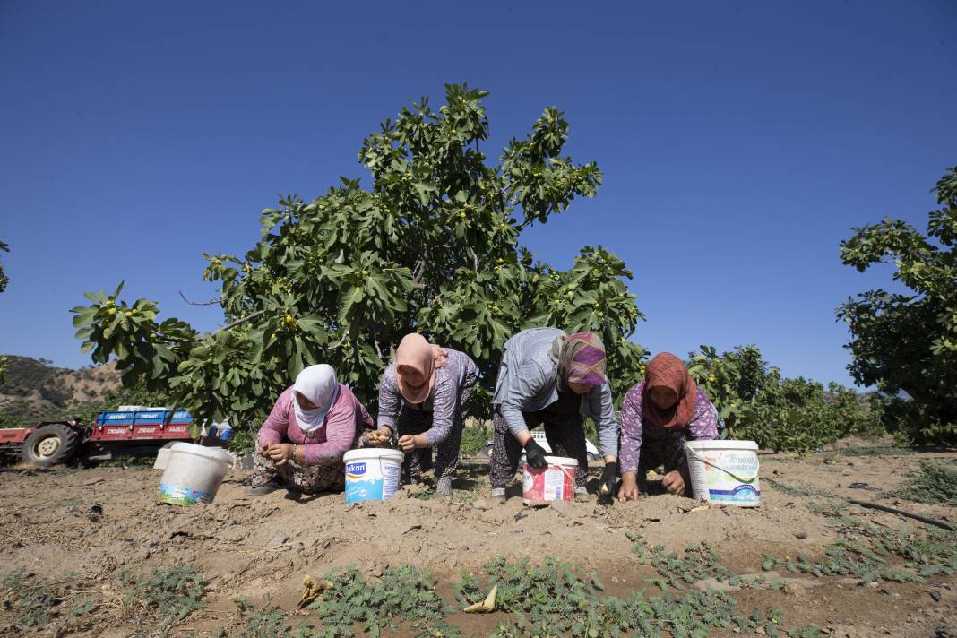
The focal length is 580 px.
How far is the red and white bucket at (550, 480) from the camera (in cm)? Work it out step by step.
Opposite edges: (522, 476), (577, 476)
Physical size ≈ 33.2 cm
Apparent size = 577 − 522 = 55 px
Distance from the camera = focal length × physical size / apparent size = 580 × 33.2 / 55 = 350.1 cm
